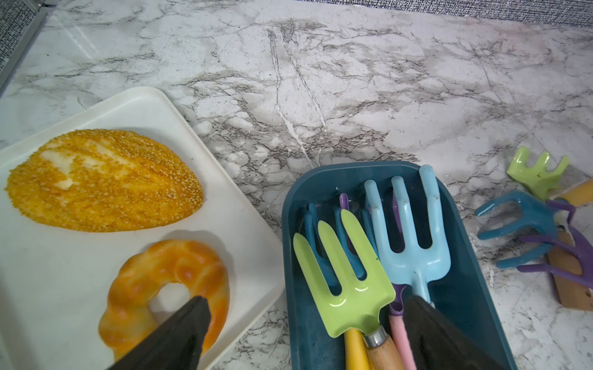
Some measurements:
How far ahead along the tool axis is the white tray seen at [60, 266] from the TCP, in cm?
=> About 8.4 cm, forward only.
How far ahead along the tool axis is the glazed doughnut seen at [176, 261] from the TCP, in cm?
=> About 7.8 cm, forward only.
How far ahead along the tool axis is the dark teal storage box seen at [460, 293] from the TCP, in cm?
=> About 6.2 cm, forward only.
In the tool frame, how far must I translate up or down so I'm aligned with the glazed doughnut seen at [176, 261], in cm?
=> In the gripper's frame, the vertical correction needed to align with the glazed doughnut seen at [176, 261] is 5.2 cm down.
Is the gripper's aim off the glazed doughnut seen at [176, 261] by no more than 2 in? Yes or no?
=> no
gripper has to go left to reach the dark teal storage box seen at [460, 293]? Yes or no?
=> no
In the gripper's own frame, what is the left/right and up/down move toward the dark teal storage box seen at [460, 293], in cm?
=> It's 13.9 cm to the right and 7.2 cm down in the gripper's frame.
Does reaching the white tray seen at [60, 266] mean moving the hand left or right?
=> Should be left.
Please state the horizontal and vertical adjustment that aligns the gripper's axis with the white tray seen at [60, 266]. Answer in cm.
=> The alignment correction needed for the white tray seen at [60, 266] in the gripper frame is 23.4 cm to the left and 6.4 cm down.
